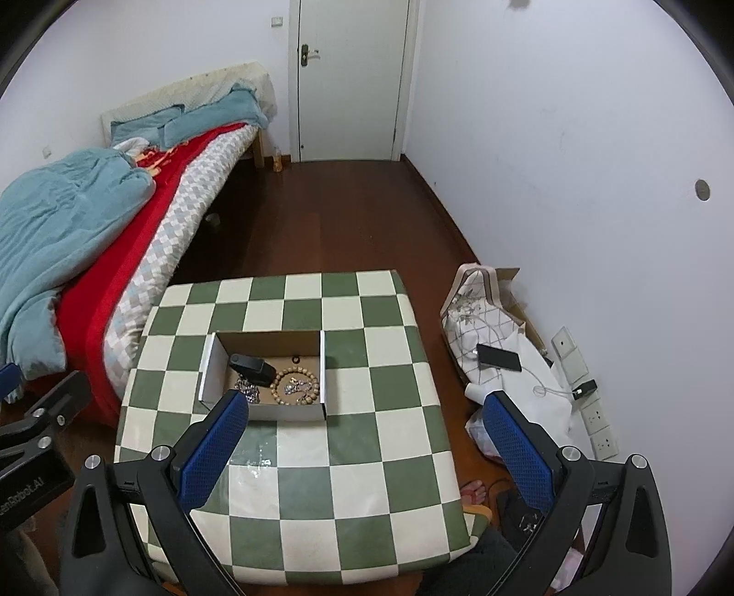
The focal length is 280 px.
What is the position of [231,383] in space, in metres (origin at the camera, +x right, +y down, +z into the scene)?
(-0.219, 0.117, 0.417)

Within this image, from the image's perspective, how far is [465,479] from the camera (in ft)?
2.306

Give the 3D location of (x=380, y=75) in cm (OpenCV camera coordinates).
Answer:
(11.1, -176.9, 157.3)

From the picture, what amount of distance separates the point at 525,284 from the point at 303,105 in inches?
77.64

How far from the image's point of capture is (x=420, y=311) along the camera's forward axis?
3.718 ft

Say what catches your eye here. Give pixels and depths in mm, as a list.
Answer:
- phone [499,356]: 761 mm

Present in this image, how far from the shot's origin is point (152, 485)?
0.048 metres

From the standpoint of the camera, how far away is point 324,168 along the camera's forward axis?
6.573 ft

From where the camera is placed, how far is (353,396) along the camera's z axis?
42.6 centimetres

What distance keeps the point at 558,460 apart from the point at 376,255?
131.5 cm

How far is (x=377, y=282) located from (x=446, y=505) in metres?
0.440

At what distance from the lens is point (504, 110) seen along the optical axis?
0.815 m

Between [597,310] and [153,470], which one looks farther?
[597,310]

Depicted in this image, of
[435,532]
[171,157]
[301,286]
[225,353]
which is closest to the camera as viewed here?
[435,532]

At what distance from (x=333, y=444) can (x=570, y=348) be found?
2.445 ft

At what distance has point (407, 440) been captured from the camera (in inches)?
15.12

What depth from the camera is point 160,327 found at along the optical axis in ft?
1.545
